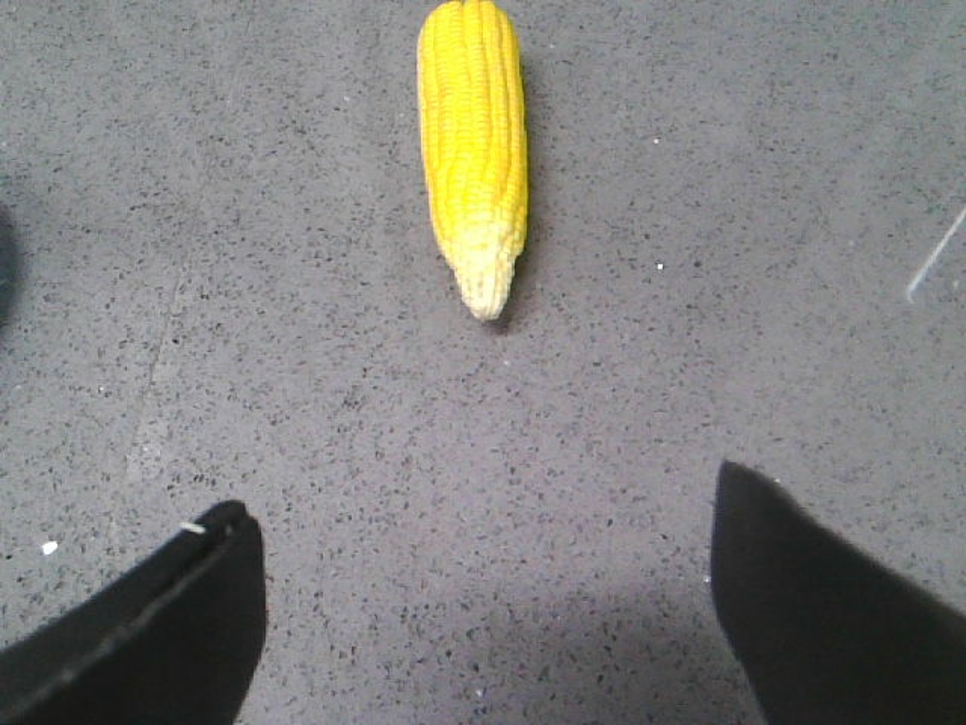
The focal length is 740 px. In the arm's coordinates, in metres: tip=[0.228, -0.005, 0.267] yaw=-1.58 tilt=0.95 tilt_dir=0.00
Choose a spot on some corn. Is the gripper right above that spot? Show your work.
Corn: at (471, 86)
Spot straight below the gripper: (509, 708)
Error right in the image ≈ -0.007 m
Error up in the image ≈ 0.249 m
Image right, in the arm's axes = (cos(yaw), sin(yaw)) = (cos(-1.58), sin(-1.58)) = (-0.009, -1.000)
Image up, in the arm's axes = (-sin(yaw), cos(yaw)) = (1.000, -0.009)
Move = error right × image right + error up × image up = -0.007 × (-0.009, -1.000) + 0.249 × (1.000, -0.009) = (0.249, 0.005) m
Goal = tip + move = (0.228, -0.005) + (0.249, 0.005) = (0.477, 0.000) m
Distance to move = √(0.249² + 0.005²) = 0.249 m
Lined up (within 0.02 m)? 0.249 ≥ 0.02, so no
